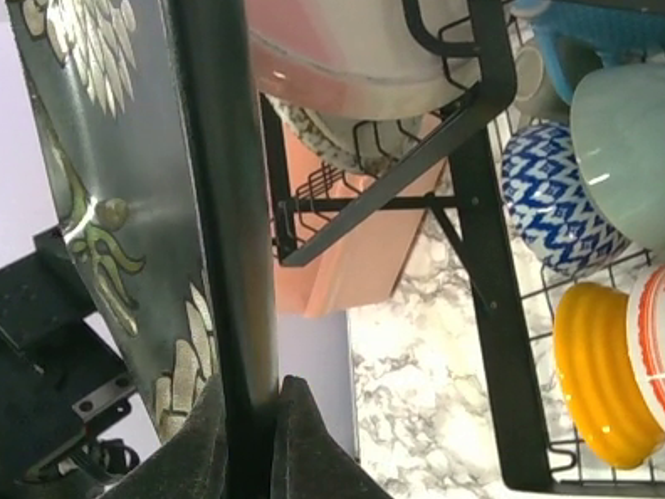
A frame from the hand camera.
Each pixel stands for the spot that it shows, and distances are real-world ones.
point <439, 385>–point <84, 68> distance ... 64.8 centimeters
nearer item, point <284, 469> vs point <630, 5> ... Point <284, 469>
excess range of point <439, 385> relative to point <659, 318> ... 39.5 centimeters
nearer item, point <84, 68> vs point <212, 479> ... Point <212, 479>
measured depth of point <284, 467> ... 8.6 centimeters
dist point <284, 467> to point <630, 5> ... 31.7 centimeters
